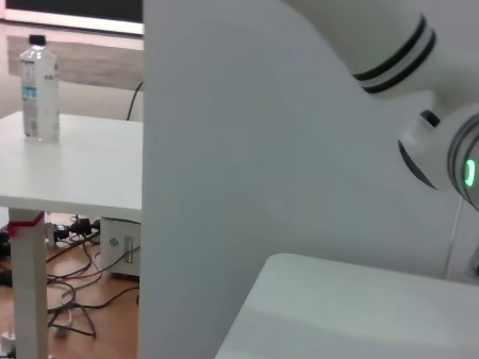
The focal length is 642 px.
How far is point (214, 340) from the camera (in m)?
0.812
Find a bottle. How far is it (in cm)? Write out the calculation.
Position in the image: (38, 91)
Edges: (37, 35), (41, 139)
Span in the image = sqrt((41 - 37)^2 + (139 - 35)^2) = 104 px
Real span: about 16.7 cm
Distance from the camera = focal length * real span / span in the image = 642 * 16.7 / 104 = 103.1 cm
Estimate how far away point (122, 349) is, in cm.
134.4
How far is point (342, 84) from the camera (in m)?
0.689
